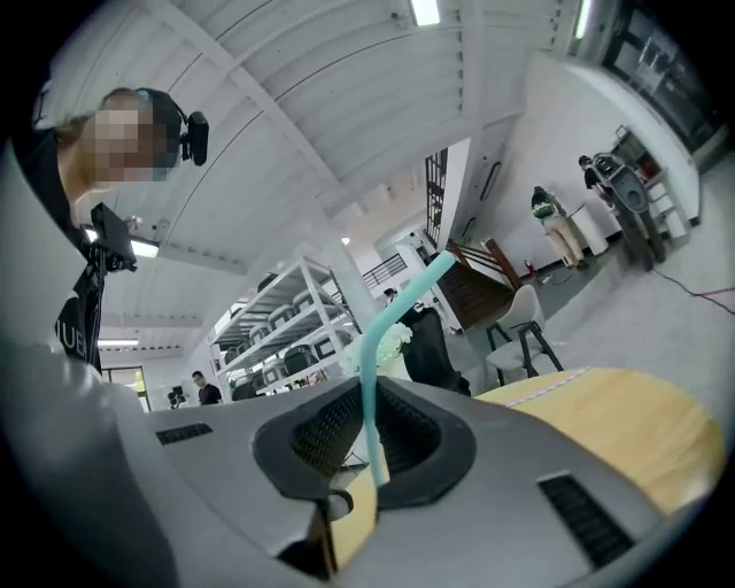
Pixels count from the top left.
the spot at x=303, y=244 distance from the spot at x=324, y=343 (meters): 1.482
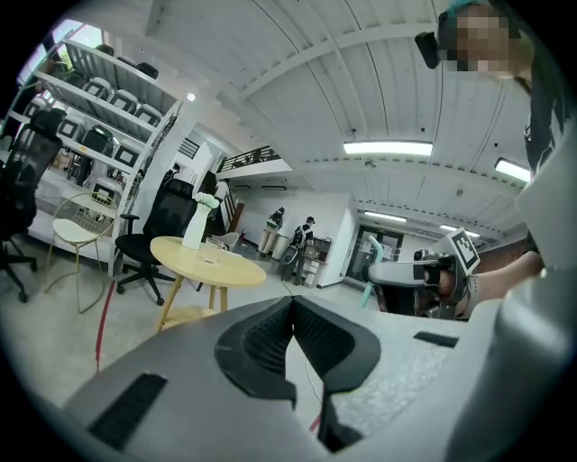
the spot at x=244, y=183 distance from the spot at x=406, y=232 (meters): 6.705
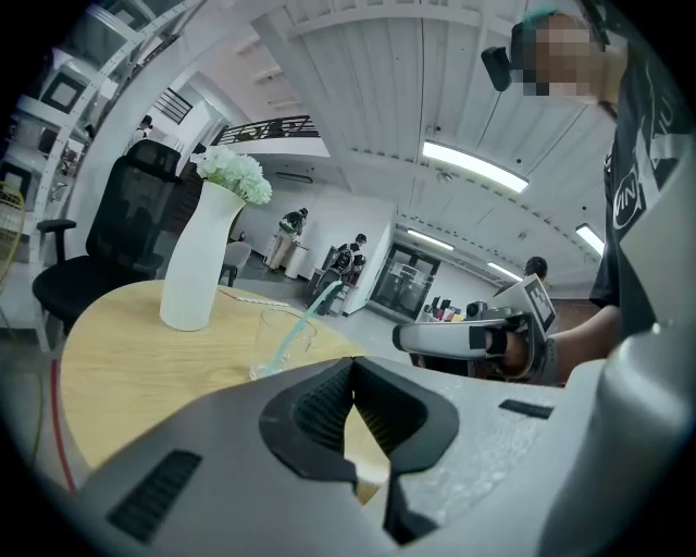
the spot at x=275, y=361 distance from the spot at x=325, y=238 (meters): 3.651
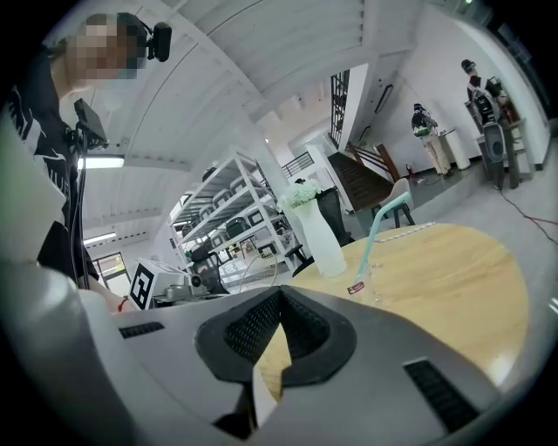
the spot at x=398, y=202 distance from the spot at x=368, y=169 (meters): 4.788
